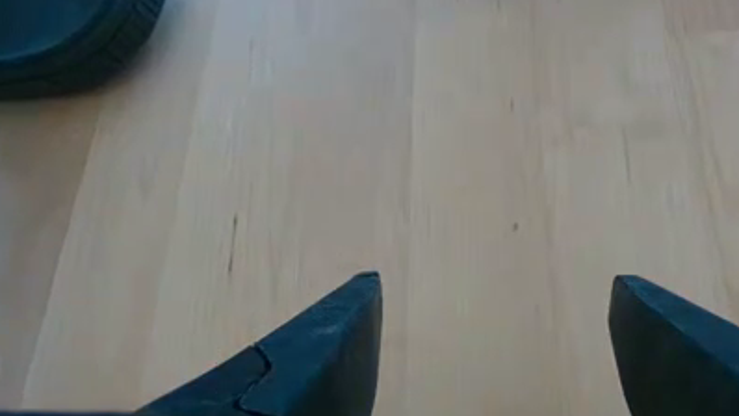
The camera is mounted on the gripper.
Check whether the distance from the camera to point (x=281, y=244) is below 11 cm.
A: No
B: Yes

A

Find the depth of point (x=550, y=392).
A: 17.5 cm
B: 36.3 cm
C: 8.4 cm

A

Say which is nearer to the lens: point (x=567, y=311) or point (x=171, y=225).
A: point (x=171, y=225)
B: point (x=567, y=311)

B

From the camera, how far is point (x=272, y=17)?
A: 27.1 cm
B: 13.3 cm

A

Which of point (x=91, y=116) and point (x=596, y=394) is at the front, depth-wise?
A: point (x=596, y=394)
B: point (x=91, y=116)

A

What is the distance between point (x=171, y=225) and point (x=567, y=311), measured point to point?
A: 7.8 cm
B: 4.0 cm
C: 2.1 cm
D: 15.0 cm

D

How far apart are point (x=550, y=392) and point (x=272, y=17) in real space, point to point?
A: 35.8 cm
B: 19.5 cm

B

